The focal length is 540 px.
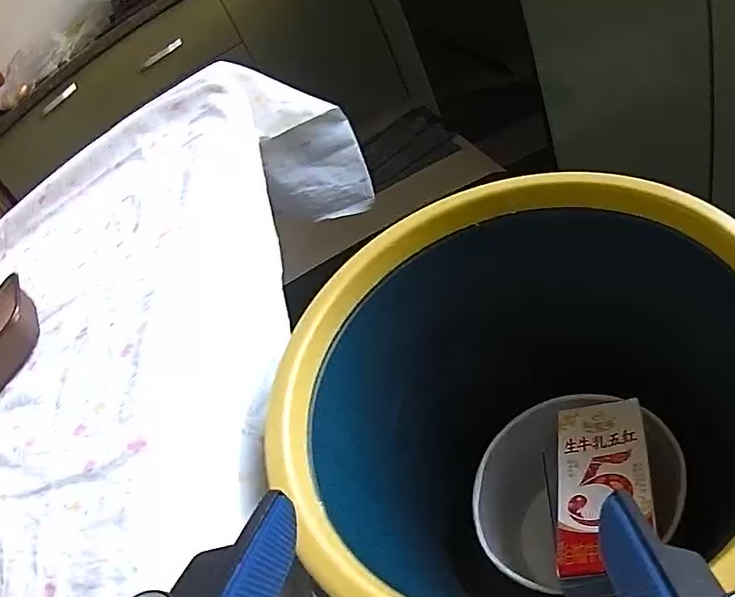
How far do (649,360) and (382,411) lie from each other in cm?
15.4

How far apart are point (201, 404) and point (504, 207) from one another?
0.176 metres

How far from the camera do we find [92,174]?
1.460 ft

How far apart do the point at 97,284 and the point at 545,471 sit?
30.0 cm

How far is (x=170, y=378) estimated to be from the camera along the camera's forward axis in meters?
0.212

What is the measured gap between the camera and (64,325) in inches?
11.21

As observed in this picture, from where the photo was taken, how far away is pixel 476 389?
1.071ft

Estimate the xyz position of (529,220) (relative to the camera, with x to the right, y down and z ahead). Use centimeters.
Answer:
(8.3, -4.2, 27.0)

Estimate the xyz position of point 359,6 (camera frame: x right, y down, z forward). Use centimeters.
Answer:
(-5.3, -87.8, 145.1)

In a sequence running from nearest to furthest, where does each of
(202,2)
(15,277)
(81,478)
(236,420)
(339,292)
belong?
(81,478) < (236,420) < (339,292) < (15,277) < (202,2)

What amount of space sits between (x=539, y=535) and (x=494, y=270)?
0.524 ft

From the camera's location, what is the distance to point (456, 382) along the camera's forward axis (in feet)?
1.051

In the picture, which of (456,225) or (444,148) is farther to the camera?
(444,148)

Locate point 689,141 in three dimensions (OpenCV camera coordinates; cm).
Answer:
(37.5, -20.2, 54.6)

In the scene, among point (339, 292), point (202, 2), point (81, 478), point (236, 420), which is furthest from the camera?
point (202, 2)

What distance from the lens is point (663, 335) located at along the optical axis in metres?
0.252

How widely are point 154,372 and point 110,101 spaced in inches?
59.35

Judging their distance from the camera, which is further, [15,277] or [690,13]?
[690,13]

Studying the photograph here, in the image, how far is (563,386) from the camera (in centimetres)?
32.0

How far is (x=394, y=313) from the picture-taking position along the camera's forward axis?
28.7cm

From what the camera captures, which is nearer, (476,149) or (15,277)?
(15,277)

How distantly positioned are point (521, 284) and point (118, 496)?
0.227 metres

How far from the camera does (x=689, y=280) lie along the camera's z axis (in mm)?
221
